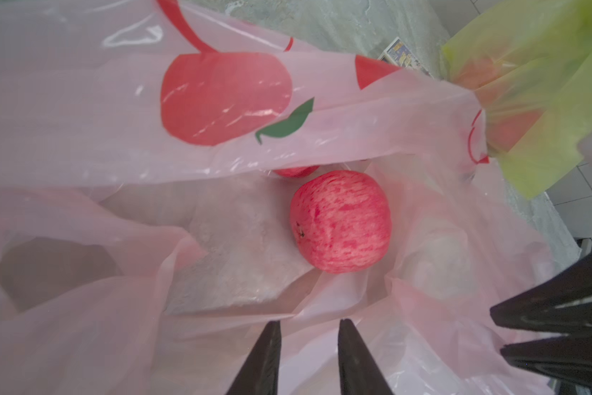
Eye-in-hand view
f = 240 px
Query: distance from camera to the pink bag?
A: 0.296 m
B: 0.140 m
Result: B: 0.140 m
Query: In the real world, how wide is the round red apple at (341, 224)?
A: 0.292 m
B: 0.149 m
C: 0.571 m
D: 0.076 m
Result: D: 0.076 m
